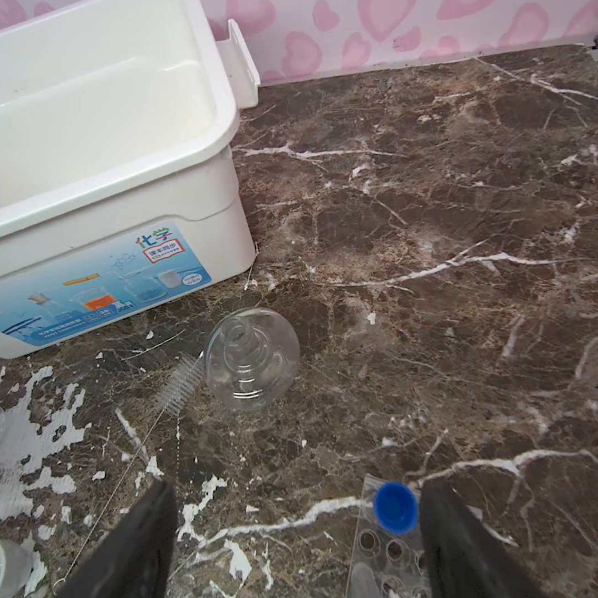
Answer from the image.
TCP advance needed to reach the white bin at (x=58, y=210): 6.3 inches.
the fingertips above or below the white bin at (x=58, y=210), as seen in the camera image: Below.
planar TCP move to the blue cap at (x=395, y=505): Right: 1.5 inches, then down: 1.6 inches.
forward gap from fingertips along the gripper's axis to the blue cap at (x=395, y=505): 1.1 inches.
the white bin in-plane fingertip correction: Left: 5.5 inches, then up: 1.0 inches.
